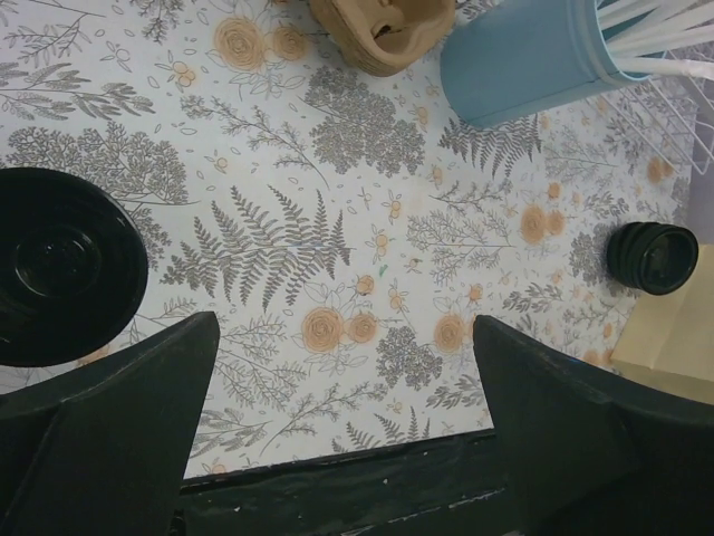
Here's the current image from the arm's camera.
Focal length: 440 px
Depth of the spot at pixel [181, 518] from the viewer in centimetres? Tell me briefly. About 33.3 cm.
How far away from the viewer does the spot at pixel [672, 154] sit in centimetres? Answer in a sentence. I'd say 65.8 cm.
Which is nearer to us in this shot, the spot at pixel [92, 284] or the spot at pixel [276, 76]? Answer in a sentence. The spot at pixel [92, 284] is closer to the camera.
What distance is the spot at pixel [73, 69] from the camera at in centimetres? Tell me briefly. Close to 28.2 cm.
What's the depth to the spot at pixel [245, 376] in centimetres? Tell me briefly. 35.0 cm.
